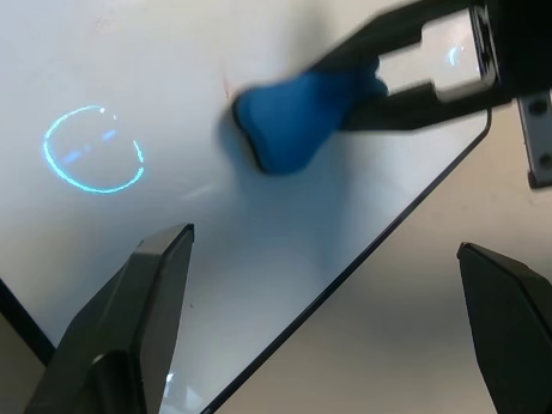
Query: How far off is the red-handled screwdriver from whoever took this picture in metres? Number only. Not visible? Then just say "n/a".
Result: n/a
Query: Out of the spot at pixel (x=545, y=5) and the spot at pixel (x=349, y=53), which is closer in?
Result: spot at pixel (x=545, y=5)
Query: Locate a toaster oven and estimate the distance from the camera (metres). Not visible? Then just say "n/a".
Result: n/a
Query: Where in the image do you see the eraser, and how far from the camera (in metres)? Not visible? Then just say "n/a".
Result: (x=295, y=119), 0.209 m
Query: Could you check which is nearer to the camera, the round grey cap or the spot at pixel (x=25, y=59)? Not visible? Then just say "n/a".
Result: n/a
